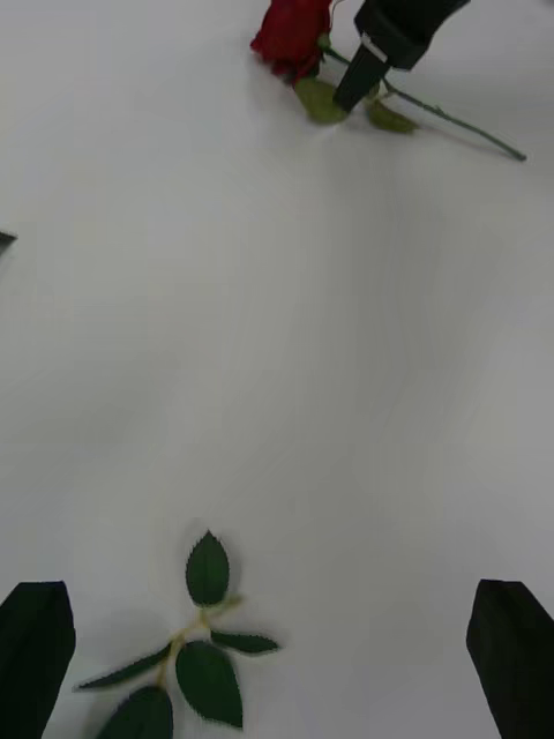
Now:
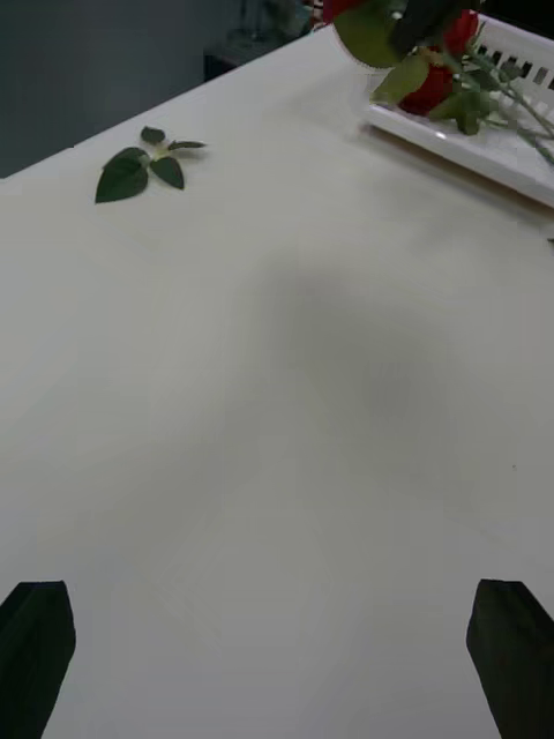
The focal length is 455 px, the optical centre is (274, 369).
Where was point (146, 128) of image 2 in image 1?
out of view
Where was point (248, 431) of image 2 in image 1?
[338, 187]
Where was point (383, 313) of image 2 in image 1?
[441, 100]
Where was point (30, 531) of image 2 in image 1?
[186, 247]
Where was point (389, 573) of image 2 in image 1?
[447, 289]
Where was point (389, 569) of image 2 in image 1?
[447, 287]
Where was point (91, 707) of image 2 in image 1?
[254, 352]
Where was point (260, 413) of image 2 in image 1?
[345, 175]
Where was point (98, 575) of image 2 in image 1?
[242, 277]
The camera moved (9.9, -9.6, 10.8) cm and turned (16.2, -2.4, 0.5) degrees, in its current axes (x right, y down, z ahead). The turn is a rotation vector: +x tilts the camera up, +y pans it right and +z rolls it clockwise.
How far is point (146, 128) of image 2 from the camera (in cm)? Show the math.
Match in image 1: out of view, so can't triangulate
Estimated depth ≈ 56.9 cm
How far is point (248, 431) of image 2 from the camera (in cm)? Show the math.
Match in image 1: (338, 187)
Lens distortion: small
Corrected for the turn = (338, 187) rotated by (-16.2, 2.4, -0.5) degrees = (352, 323)
Parallax in y = 323 - 431 = -108 px
Pixels from centre = 323 - 369 = -46 px
Depth = (focal length * move down - pixels from centre * move ahead) / parallax = (455 * (-9.6) - (-46) * 10.8) / (-108) = (-4368 - (-496.8)) / (-108) = -3871.2 / (-108) = 35.8 cm
